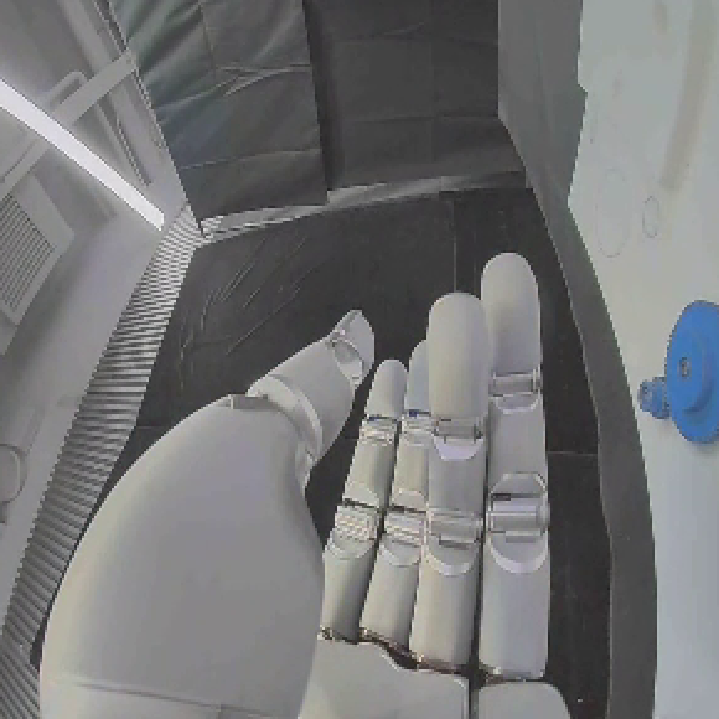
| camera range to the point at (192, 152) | 105.1 centimeters |
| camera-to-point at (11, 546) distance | 104.0 centimeters |
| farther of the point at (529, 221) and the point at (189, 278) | The point at (189, 278) |
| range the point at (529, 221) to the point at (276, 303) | 83.2 centimeters |
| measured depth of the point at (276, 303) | 109.8 centimeters |
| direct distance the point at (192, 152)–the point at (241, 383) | 70.2 centimeters |
